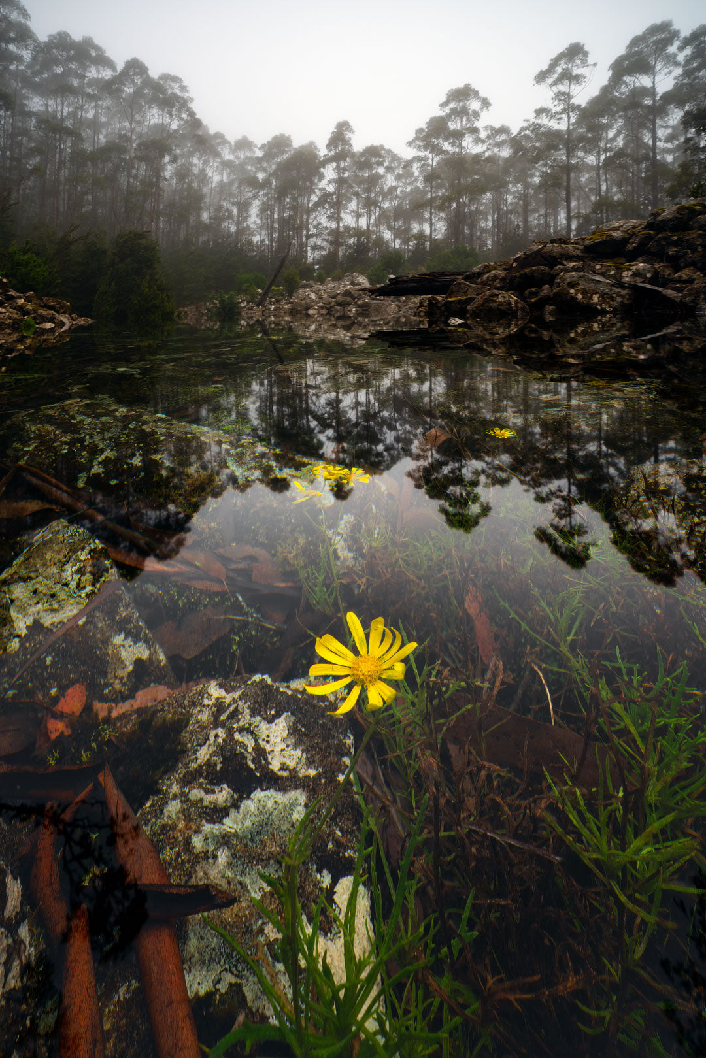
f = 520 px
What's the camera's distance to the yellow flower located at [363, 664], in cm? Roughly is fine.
19
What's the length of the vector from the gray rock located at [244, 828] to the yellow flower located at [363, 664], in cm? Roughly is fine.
7
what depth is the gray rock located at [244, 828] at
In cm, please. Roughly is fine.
18
